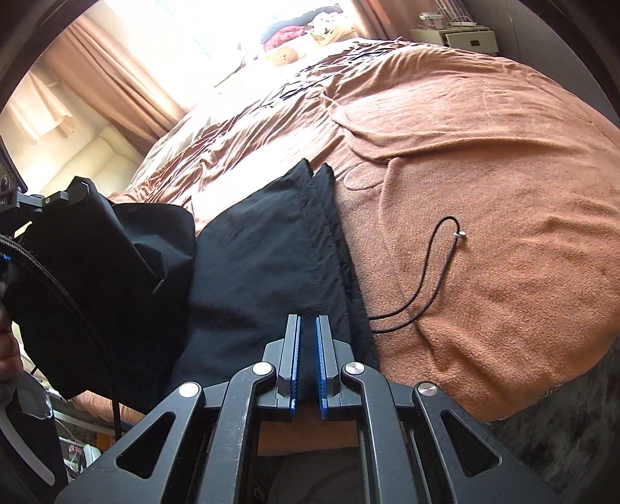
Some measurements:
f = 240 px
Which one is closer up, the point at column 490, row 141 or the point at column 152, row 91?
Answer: point at column 490, row 141
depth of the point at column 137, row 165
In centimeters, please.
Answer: 137.1
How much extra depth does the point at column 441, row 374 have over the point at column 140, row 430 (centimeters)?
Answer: 9.1
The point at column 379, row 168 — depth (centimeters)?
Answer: 26.3
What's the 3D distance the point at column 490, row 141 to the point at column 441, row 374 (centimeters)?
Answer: 23.3
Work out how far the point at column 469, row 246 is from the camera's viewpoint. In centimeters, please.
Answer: 16.8
